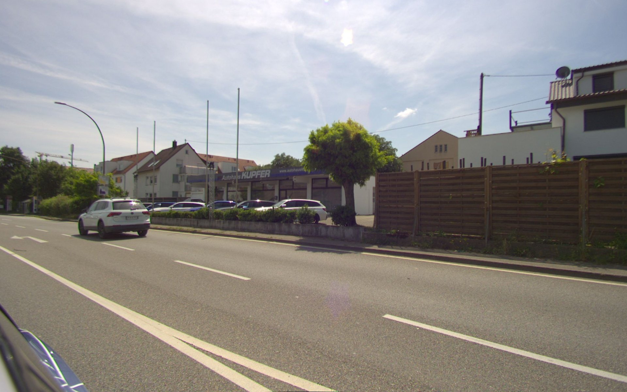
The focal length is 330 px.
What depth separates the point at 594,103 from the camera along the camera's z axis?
698 inches

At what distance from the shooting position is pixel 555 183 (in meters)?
7.43

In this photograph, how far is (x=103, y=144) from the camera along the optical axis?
29237mm

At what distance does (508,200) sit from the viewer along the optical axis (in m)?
8.02

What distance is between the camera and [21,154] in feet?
236

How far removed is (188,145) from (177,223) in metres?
40.7

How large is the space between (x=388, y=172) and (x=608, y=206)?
513 cm

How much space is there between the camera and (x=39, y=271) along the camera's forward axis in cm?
719

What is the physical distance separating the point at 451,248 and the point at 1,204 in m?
95.5

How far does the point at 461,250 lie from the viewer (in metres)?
8.39

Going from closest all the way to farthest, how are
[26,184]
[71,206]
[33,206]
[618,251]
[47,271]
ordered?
[618,251], [47,271], [71,206], [33,206], [26,184]

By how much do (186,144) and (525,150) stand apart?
169 feet

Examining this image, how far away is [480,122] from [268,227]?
20.0 metres

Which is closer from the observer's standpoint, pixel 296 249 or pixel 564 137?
pixel 296 249

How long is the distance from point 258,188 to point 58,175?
4462 centimetres

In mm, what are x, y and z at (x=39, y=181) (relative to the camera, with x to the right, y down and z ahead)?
(-46288, -2236, 55957)

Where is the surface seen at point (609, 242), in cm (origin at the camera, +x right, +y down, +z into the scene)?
(629, 96, 682)

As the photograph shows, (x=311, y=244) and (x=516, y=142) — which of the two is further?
(x=516, y=142)

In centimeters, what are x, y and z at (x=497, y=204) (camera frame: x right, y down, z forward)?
(474, 25, 817)

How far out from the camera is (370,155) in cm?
1184

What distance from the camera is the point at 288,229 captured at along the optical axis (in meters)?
13.2

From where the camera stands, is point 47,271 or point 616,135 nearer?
point 47,271

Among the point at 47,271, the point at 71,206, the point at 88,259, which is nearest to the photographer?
the point at 47,271
